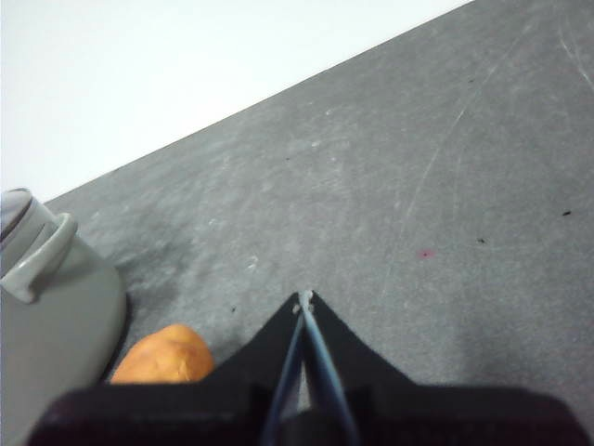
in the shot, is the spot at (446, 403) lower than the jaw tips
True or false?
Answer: true
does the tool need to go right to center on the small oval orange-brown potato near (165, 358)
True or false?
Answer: false
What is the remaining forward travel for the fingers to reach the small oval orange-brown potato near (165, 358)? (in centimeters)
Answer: about 6.9 centimeters
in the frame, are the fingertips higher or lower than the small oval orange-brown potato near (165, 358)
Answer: higher
